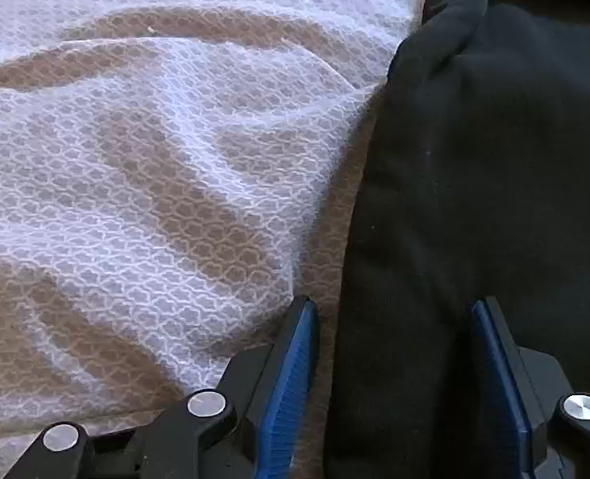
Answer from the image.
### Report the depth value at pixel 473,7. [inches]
6.3 in, roughly.

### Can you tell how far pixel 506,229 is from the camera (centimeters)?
12.6 cm or so.

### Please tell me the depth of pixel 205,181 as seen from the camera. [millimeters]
It's 125 mm away.

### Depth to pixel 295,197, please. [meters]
0.128 m or so.

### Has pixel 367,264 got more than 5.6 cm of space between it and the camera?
yes

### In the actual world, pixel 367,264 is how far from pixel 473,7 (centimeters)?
Roughly 11.0 cm.

